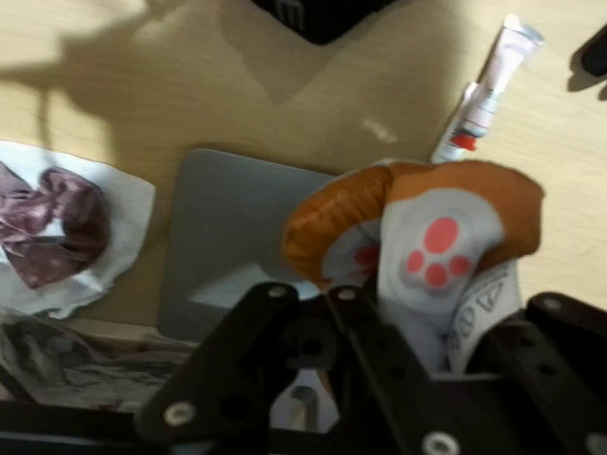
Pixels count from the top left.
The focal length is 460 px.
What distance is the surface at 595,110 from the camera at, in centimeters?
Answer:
The camera is 31.2 cm from the surface at 595,110.
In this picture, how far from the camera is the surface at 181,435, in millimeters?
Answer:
80 mm or so.
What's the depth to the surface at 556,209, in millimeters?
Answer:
About 368 mm from the camera.
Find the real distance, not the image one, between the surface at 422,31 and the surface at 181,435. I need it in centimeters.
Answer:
It comes to 26.4 cm.
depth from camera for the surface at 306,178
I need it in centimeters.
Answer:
33.3 cm or so.
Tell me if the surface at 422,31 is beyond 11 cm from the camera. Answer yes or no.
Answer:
Yes
